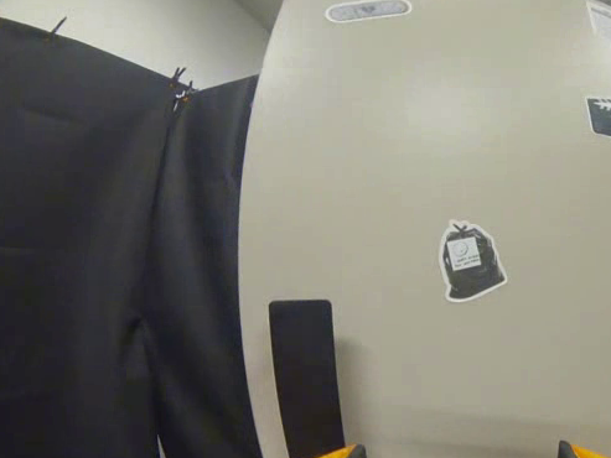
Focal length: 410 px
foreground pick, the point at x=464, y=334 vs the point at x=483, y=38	the point at x=464, y=334
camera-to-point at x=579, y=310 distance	215 millimeters
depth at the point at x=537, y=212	233 millimeters
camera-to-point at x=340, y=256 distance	246 millimeters
